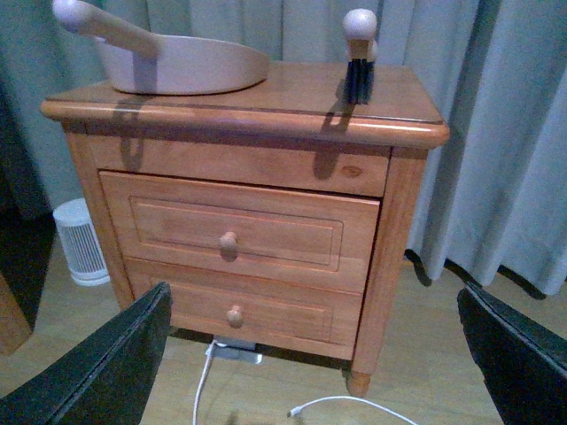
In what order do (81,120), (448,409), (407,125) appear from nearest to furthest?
(407,125) → (81,120) → (448,409)

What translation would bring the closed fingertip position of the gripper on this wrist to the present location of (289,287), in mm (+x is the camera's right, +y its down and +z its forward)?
(0, 77, 397)

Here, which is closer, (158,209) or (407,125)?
(407,125)

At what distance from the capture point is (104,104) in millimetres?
415

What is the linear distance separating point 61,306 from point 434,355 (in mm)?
838

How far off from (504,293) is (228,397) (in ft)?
2.256

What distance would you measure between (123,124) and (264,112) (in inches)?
6.89

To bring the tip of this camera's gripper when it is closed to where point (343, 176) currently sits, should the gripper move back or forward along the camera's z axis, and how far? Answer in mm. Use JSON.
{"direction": "forward", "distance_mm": 294}

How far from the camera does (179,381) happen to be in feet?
2.135

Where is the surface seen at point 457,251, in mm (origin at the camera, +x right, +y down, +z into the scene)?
(427, 86, 862)

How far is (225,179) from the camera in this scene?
43.4 cm

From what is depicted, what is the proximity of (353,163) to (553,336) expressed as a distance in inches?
12.55

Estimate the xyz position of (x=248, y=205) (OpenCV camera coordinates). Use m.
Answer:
(-0.045, -0.014, 0.449)

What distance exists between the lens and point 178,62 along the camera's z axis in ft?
1.340

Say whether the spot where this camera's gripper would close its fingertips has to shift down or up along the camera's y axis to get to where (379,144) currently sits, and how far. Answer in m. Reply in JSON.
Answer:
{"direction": "up", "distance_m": 0.096}

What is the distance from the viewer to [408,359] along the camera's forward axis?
0.706 m

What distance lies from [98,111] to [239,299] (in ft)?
1.049

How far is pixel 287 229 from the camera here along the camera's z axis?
17.70 inches

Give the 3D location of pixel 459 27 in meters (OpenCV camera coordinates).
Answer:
(0.306, -0.330, 0.609)

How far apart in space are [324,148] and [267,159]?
68 millimetres

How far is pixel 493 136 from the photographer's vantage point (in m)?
0.695

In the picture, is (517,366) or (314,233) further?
(314,233)

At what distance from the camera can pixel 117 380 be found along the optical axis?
7.4 cm

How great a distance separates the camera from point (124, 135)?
1.412ft

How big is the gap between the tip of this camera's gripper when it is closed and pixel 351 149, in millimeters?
297

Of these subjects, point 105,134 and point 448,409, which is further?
point 448,409

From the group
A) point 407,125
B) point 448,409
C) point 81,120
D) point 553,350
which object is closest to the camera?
point 553,350
